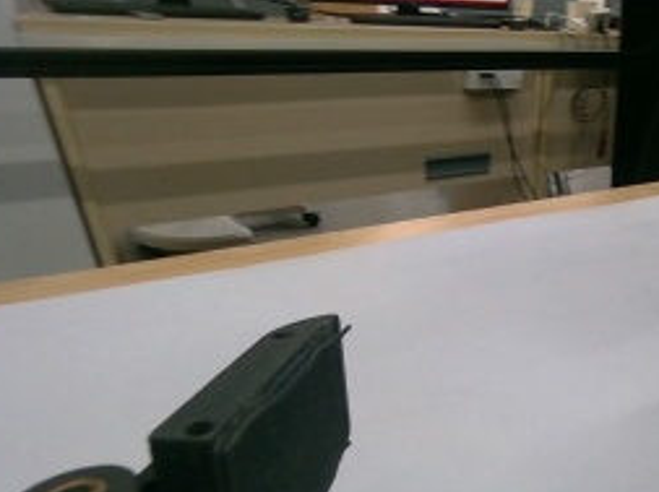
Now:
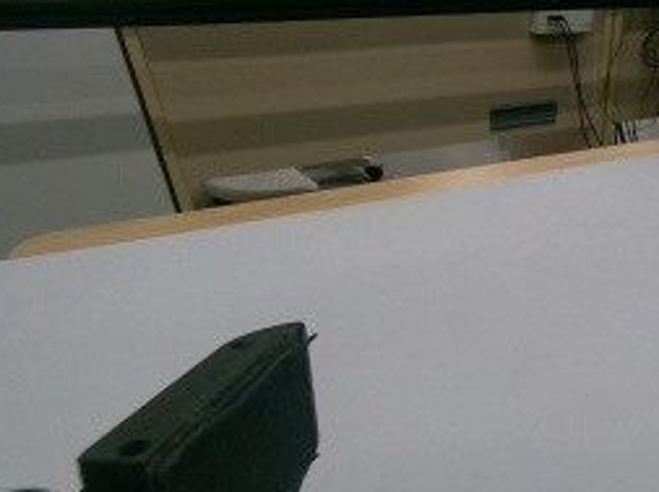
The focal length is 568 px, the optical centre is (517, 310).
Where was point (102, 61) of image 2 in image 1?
[18, 109]
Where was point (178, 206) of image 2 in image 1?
[99, 259]
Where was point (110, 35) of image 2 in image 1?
[28, 85]
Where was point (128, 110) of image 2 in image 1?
[46, 158]
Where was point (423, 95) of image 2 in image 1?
[357, 145]
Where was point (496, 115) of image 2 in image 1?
[431, 166]
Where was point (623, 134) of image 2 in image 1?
[559, 182]
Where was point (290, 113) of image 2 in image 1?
[221, 162]
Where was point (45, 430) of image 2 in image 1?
out of view
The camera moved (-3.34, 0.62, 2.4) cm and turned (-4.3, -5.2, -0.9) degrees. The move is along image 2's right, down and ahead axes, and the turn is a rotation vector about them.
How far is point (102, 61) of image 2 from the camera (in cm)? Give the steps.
Match in image 1: (18, 109)
Lens distortion: small
Without the rotation = (18, 109) rotated by (4.3, 5.2, 0.9) degrees = (94, 69)
Parallax in x = 94 - 102 = -8 px, too small to triangulate
Depth by eye: about 109.4 cm
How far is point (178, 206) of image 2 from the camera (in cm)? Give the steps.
Match in image 1: (99, 259)
Lens distortion: small
Without the rotation = (99, 259) rotated by (4.3, 5.2, 0.9) degrees = (171, 214)
Parallax in y = 214 - 206 = 8 px, too small to triangulate
Depth by eye: about 129.8 cm
